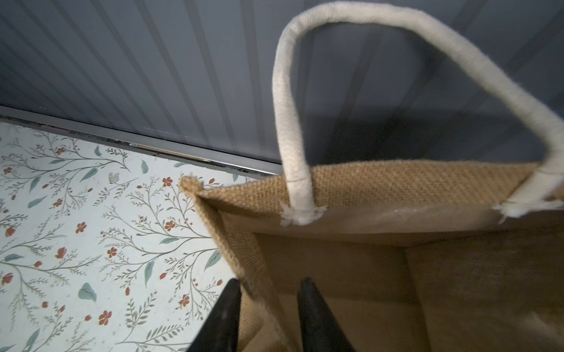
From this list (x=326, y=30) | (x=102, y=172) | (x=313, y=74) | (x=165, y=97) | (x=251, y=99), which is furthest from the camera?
(x=102, y=172)

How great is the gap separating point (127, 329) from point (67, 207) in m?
0.22

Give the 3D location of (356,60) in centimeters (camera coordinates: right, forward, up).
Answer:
(6.8, 19.2, 9.9)

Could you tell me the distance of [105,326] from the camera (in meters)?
0.26

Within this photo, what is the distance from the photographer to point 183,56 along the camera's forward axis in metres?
0.23

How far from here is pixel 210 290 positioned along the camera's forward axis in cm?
28.3

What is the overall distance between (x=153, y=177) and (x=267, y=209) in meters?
0.34

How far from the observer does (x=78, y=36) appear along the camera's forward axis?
0.23 metres

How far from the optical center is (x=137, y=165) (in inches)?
14.32

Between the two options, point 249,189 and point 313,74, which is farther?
point 313,74

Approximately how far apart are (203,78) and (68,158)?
335mm

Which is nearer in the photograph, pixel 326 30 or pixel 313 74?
pixel 326 30

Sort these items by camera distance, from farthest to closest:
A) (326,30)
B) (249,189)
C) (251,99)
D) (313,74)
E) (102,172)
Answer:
(102,172) → (251,99) → (313,74) → (326,30) → (249,189)

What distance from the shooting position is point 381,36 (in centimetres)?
17.1

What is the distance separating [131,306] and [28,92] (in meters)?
0.43

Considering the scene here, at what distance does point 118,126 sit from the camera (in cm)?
39.6

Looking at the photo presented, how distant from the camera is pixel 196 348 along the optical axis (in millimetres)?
59

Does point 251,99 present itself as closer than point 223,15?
No

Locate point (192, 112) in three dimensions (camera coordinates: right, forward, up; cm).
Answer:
(-13.6, 30.8, 9.0)

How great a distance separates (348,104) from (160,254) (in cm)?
32.1

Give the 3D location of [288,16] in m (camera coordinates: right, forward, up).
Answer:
(0.005, 0.171, 0.124)

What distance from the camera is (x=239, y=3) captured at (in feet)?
0.56

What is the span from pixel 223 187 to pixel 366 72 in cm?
18.1
